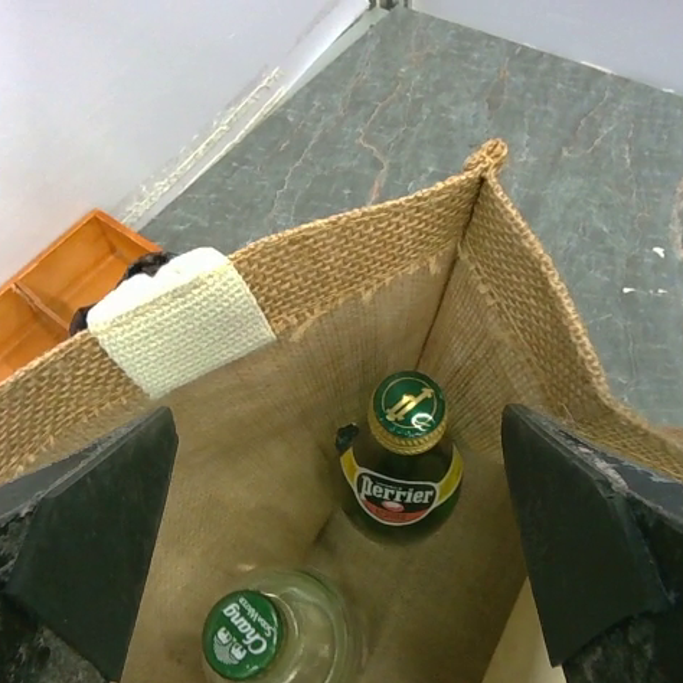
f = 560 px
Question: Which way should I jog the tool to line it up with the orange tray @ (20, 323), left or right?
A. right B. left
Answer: B. left

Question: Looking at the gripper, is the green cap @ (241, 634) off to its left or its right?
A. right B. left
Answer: B. left

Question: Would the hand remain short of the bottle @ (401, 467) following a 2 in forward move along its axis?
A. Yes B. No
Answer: B. No

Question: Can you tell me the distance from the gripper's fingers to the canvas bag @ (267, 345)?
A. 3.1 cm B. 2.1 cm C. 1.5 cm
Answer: A. 3.1 cm

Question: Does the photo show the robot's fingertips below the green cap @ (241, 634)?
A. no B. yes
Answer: A. no

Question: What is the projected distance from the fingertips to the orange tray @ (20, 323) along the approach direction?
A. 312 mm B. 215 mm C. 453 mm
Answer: B. 215 mm

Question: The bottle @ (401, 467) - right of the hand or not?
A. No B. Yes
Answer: B. Yes

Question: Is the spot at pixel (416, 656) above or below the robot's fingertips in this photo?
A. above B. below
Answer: B. below

